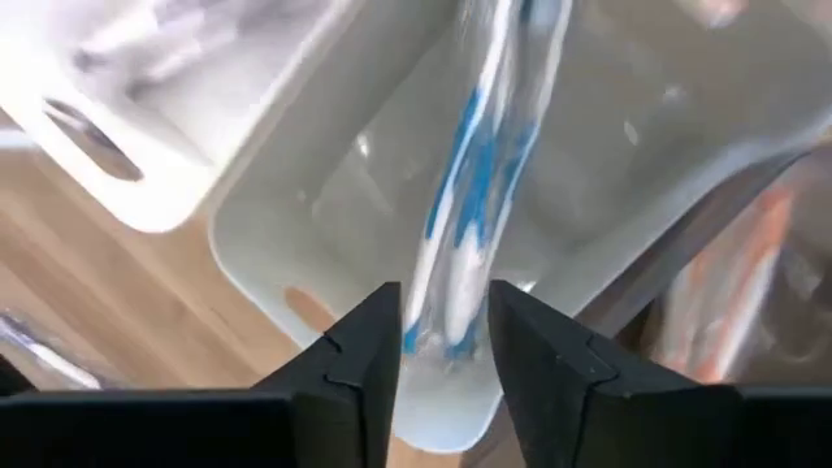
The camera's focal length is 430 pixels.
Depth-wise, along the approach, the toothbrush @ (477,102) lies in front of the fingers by 7 centimeters.
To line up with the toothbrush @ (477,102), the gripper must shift right.
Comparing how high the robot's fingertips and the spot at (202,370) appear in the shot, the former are higher.
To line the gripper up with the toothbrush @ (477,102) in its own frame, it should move 1 centimeter to the right and 5 centimeters up.
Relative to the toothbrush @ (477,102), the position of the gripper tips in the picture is lower.
